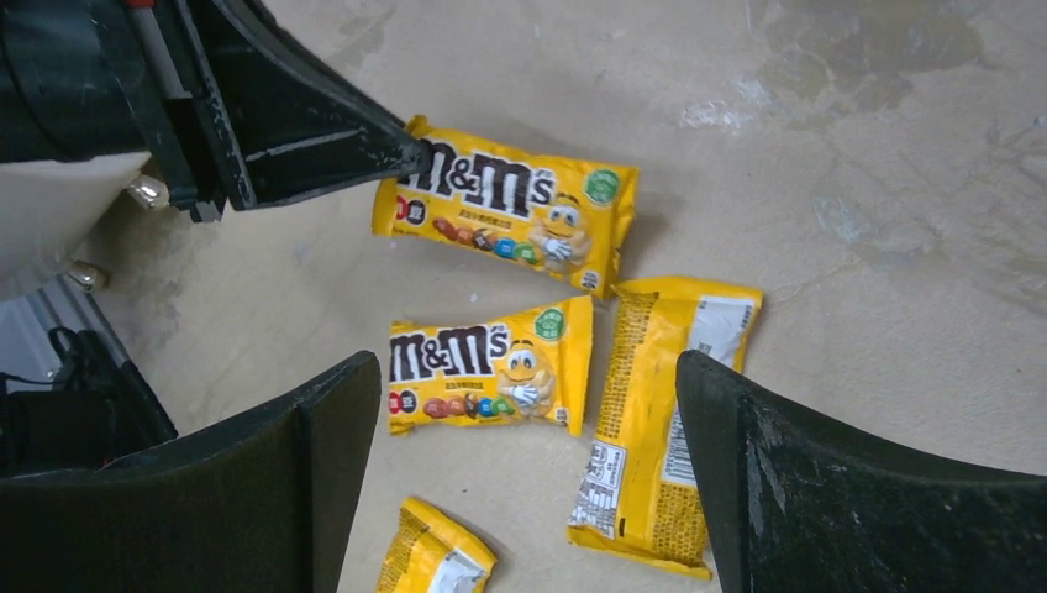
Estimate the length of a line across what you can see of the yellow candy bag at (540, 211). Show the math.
True size: about 10.5 cm
Edge pixels: (414, 175), (625, 235)
Size in the image = sqrt((625 - 414)^2 + (235 - 175)^2) = 219 px
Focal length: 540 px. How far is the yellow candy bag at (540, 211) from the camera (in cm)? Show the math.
Distance from the camera = focal length * true size / size in the image = 540 * 10.5 / 219 = 25.9 cm
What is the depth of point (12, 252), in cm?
41.1
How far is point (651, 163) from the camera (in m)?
0.262
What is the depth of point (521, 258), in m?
0.256
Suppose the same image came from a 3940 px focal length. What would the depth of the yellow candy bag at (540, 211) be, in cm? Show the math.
Distance from the camera = focal length * true size / size in the image = 3940 * 10.5 / 219 = 188.9 cm
